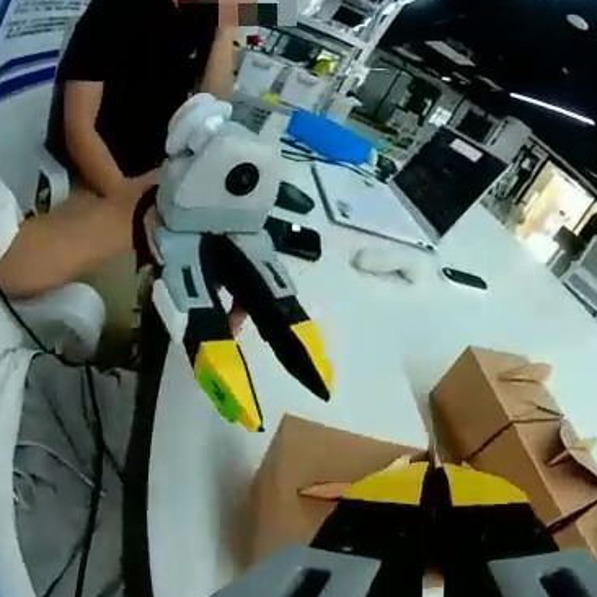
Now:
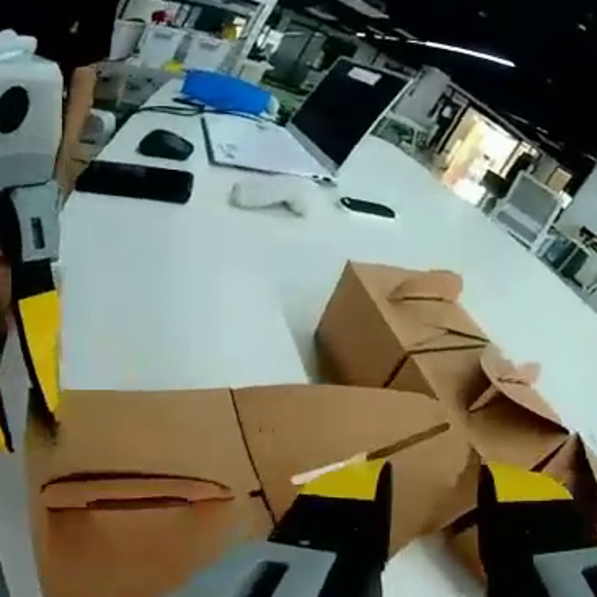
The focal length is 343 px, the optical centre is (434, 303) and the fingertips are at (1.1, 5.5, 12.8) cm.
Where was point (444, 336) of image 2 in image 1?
[535, 411]
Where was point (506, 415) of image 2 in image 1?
[571, 471]
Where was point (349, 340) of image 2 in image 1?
[461, 405]
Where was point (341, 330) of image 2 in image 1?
[455, 396]
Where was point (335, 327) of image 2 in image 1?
[449, 393]
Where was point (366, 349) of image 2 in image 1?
[475, 414]
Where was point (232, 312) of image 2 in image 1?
[368, 371]
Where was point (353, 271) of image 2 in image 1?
[472, 354]
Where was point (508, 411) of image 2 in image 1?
[572, 468]
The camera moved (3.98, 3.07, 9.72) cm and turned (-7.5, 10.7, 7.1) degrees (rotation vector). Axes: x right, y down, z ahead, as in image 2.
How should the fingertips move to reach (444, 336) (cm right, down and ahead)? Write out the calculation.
Same point in image 1: (535, 411)
Lens distortion: too large to triangulate
Estimated depth ≈ 24.0 cm
Right of the camera = (x - centre x) * depth / focal length = (444 - 434) * 24.0 / 343 = 0.7 cm
Down from the camera = (y - centre y) * depth / focal length = (336 - 303) * 24.0 / 343 = 2.3 cm
Offset = (right, down, depth) - fingertips = (0.7, 2.3, 24.0) - (1.1, 5.5, 12.8) = (-0.4, -3.2, 11.2) cm
Would closing now pinch that exact spot? no
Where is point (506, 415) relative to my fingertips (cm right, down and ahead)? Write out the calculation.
Same point in image 1: (571, 471)
Lens distortion: too large to triangulate
Estimated depth ≈ 20.1 cm
Right of the camera ≈ 4.4 cm
Down from the camera ≈ 6.9 cm
Offset = (right, down, depth) - fingertips = (4.4, 6.9, 20.1) - (1.1, 5.5, 12.8) = (3.3, 1.4, 7.3) cm
Would closing now pinch that exact spot? no
